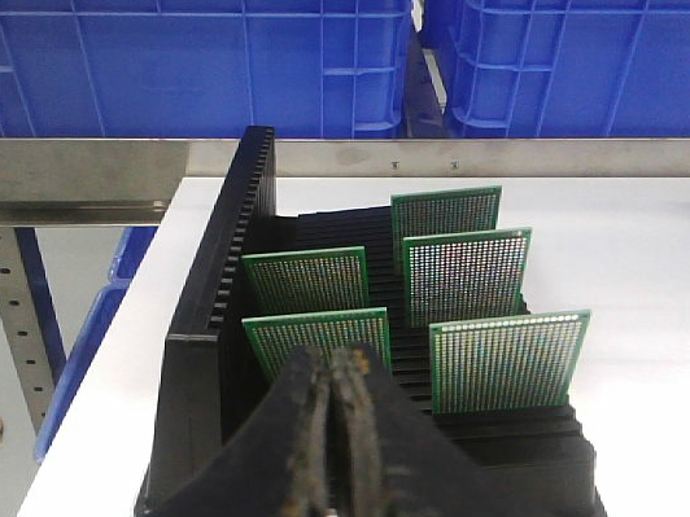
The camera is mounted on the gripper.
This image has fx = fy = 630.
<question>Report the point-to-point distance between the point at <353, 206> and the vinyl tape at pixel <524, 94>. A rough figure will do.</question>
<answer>The camera can't see the vinyl tape from here.</answer>
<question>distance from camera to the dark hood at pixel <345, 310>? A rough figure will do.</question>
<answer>I can't tell, because I don't see any dark hood.</answer>
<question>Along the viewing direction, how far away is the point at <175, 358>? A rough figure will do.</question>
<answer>about 25cm</answer>
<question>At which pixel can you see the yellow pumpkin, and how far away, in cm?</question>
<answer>I can't see the yellow pumpkin here.</answer>
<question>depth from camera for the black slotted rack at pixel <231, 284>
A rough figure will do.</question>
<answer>about 28cm</answer>
